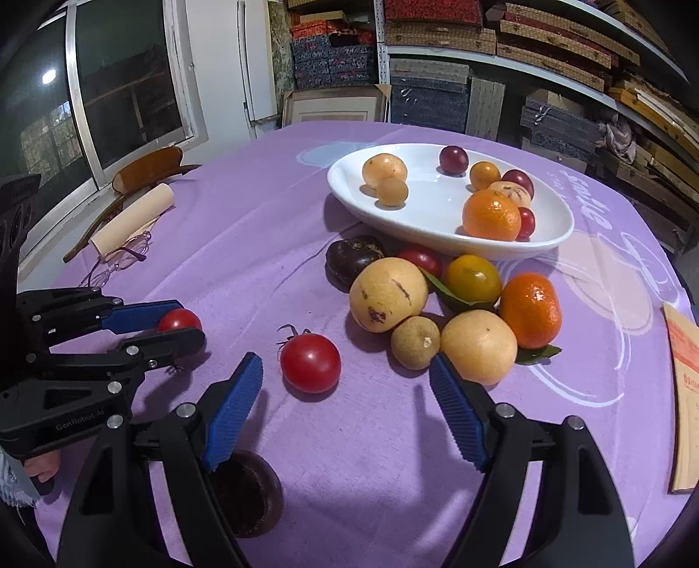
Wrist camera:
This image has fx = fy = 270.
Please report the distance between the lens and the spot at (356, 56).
1056 mm
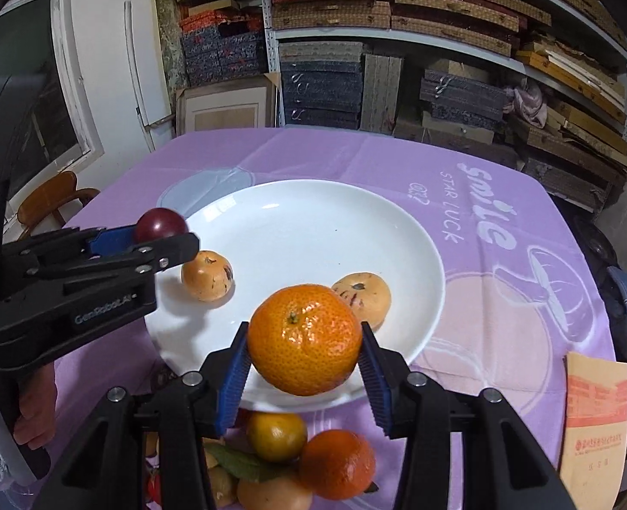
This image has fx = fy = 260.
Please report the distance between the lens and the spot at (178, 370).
139 mm
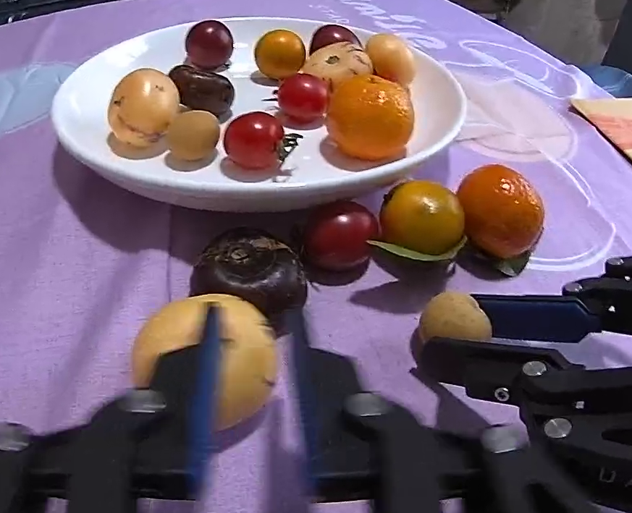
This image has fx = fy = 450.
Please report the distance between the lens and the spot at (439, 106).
261 mm
